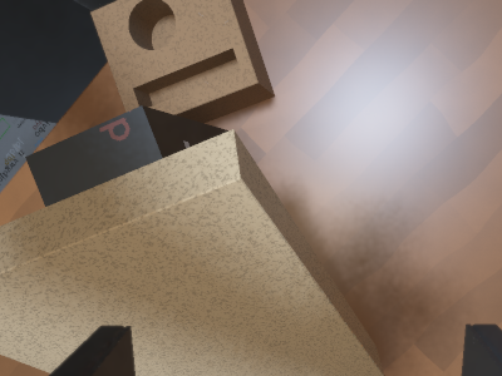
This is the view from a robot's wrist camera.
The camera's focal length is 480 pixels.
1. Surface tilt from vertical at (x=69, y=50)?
0 deg
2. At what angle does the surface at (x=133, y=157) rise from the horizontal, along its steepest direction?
0 deg
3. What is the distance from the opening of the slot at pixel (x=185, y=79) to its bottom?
2.2 centimetres
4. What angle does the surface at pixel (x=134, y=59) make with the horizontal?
0 deg
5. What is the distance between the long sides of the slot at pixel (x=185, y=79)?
1.5 centimetres
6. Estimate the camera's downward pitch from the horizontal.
76 deg
